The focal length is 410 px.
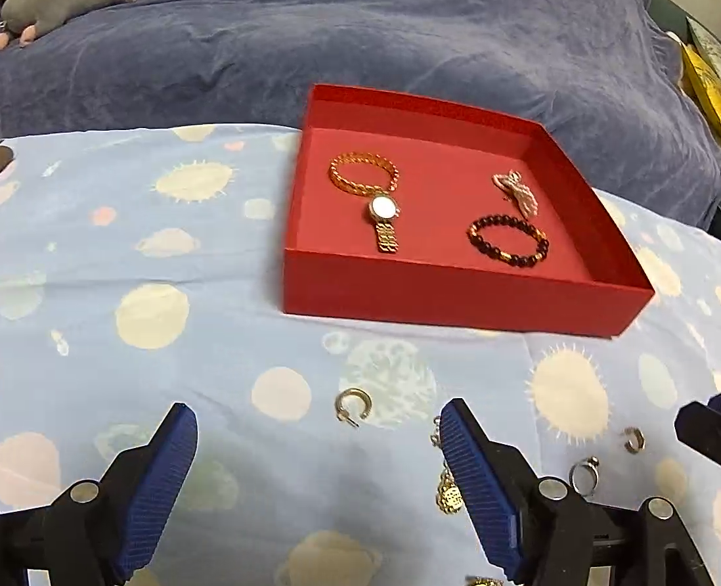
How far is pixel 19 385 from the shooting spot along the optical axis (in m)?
0.160

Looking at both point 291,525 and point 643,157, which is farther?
point 643,157

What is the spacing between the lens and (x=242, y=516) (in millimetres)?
150

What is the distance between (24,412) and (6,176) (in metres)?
0.270

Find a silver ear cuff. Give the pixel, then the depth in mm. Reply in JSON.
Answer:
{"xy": [353, 404], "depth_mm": 196}

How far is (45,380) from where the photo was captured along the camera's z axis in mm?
167

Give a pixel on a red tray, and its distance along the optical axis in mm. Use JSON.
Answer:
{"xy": [449, 297], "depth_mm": 218}

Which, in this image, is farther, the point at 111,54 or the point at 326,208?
the point at 111,54

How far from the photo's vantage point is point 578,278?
0.955 feet

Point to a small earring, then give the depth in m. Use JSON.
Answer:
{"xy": [633, 440], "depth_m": 0.206}

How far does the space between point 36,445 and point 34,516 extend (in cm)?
12.9

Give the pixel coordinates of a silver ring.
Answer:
[584,472]

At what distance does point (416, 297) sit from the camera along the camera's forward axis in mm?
217

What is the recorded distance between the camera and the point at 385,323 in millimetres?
231

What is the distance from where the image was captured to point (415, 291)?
0.213m

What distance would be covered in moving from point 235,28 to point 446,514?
856 mm

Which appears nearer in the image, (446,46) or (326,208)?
(326,208)

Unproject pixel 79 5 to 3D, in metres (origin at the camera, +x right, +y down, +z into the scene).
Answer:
(-0.686, -0.752, 0.654)

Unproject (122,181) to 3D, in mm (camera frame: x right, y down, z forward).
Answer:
(-189, -92, 279)

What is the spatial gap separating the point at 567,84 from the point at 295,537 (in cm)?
98.9

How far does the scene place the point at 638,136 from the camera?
765 mm

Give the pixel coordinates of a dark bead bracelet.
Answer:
(507, 238)

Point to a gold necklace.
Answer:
(446, 488)
